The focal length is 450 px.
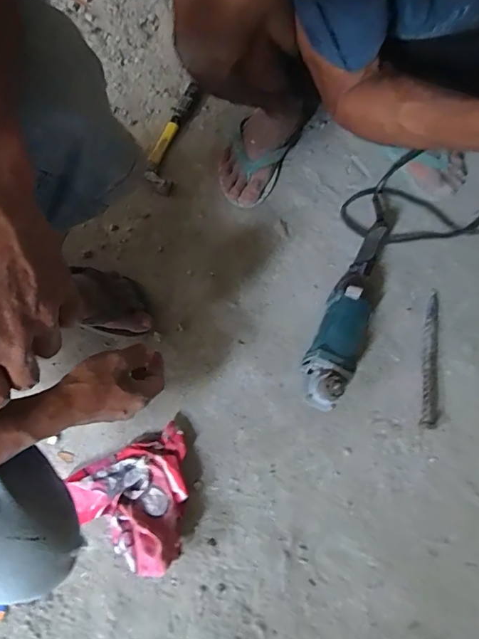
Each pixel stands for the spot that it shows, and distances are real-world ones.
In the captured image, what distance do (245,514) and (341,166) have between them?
2.055 ft

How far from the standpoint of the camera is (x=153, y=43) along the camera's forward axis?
2.800ft

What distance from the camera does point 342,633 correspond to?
2.170ft

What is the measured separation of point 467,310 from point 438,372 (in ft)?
0.40

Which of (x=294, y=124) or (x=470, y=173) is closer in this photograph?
(x=294, y=124)

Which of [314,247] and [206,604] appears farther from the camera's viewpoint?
[314,247]

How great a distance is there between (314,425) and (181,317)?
0.888ft

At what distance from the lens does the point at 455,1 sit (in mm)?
544

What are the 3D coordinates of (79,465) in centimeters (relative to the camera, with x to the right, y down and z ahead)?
(-25.2, 22.7, 64.5)

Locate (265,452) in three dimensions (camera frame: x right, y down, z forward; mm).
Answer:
(29, 210, 707)

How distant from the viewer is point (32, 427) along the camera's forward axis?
345mm

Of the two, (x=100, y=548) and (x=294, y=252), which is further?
(x=294, y=252)

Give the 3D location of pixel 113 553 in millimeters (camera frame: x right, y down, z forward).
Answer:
(-196, 356, 637)

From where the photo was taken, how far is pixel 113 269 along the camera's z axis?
0.72m

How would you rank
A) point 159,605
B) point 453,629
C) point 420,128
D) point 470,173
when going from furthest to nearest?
1. point 470,173
2. point 453,629
3. point 159,605
4. point 420,128

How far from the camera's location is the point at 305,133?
86.0cm

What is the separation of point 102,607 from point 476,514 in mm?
575

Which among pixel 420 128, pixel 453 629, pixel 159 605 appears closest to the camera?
pixel 420 128

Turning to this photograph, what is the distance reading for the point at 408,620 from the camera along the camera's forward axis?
0.69 m

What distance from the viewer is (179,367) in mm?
710

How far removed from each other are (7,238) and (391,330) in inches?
27.61

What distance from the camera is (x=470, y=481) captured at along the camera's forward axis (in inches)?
29.76

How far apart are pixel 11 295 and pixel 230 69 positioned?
38.3cm
